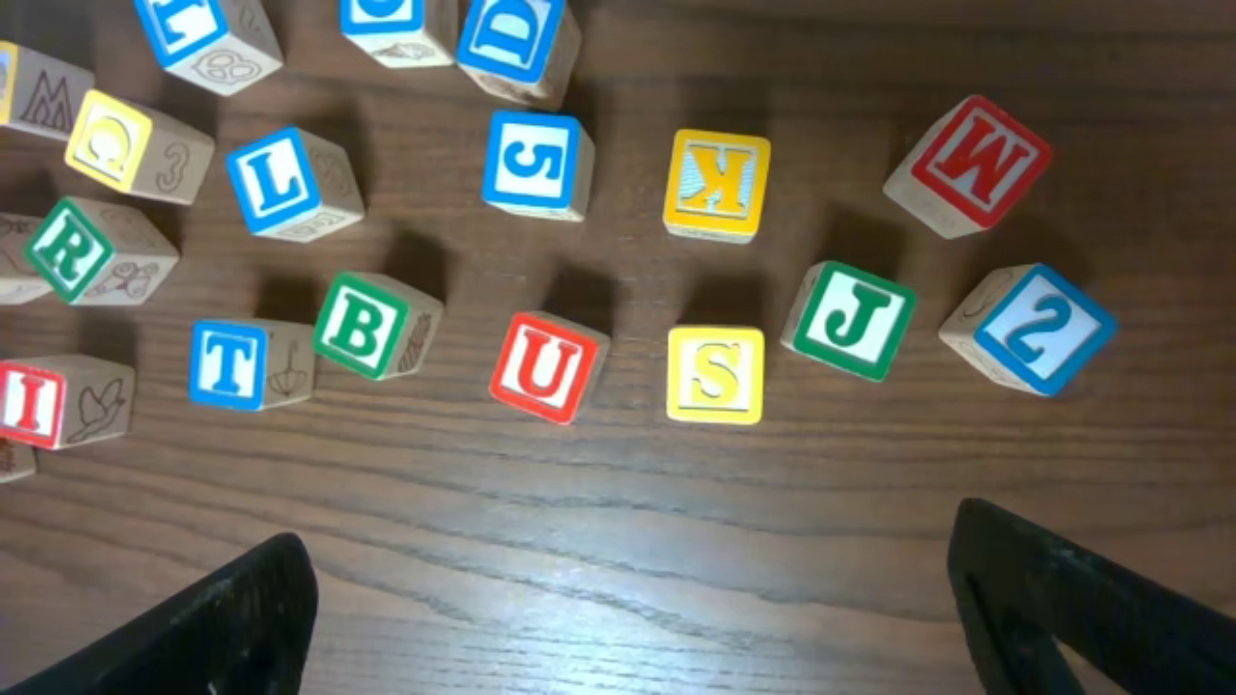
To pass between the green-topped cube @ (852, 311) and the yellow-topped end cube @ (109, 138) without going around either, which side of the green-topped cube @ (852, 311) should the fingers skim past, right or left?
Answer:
Left.
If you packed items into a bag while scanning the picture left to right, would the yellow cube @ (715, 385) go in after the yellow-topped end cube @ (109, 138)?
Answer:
Yes.
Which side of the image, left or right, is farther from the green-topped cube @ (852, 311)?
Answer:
Left.
